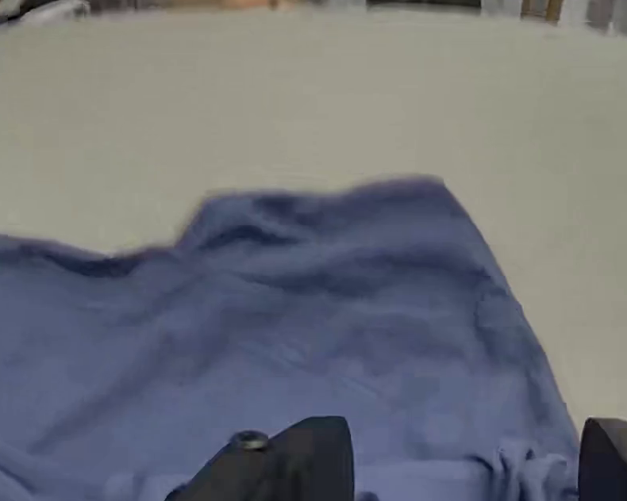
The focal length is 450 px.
How do the spot at pixel (296, 350) and the spot at pixel (390, 63) compare, which is closer to the camera? The spot at pixel (296, 350).
What's the camera depth reading for the spot at pixel (119, 231)? Measure in mm. 338 mm.
I need to know which is nearer the camera, the spot at pixel (612, 143) or the spot at pixel (612, 278). The spot at pixel (612, 278).
Work out how far the spot at pixel (172, 270) is from the camera's viewpoint. Measure in mm. 276 mm.
camera to the spot at pixel (393, 253) distance pls
Measure in mm. 255 mm.
How far do you reckon the spot at pixel (172, 270) is from the spot at pixel (296, 350)? Measure in mm. 93 mm.
